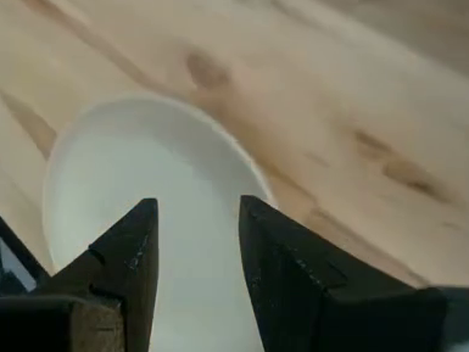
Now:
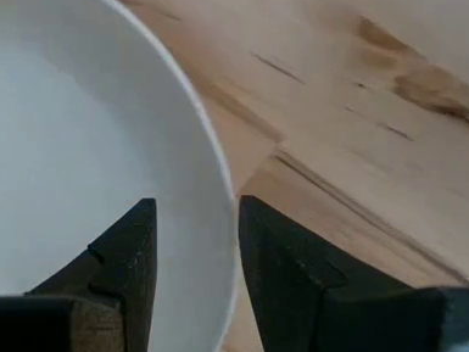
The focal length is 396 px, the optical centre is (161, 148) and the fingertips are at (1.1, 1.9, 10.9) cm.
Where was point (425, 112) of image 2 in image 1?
[403, 186]
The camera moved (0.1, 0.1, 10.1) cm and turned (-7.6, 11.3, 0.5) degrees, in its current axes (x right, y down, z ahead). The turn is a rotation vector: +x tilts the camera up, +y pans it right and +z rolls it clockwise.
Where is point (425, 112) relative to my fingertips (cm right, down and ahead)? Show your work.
Match in image 1: (403, 186)
Lens distortion: small
With the camera's turn undone = (403, 186) rotated by (7.6, -11.3, -0.5) degrees = (306, 131)
Parallax in x = 306 − 425 = -119 px
Pixels from centre = 306 − 161 = 145 px
Depth = (focal length × move right − pixels from centre × move ahead) / parallax = (396 × 0.1 − 145 × 10.1) / (-119) = (39.6 − 1464.5) / (-119) = -1424.9 / (-119) = 12.0 cm
Right of the camera = (x − centre x) × depth / focal length = (425 − 161) × 12.0 / 396 = 8.0 cm
Down from the camera = (y − centre y) × depth / focal length = (112 − 148) × 12.0 / 396 = -1.1 cm
Offset = (right, down, depth) − fingertips = (8.0, -1.1, 12.0) − (1.1, 1.9, 10.9) = (6.9, -3.0, 1.1) cm
Would the fingertips close on that exact spot? no
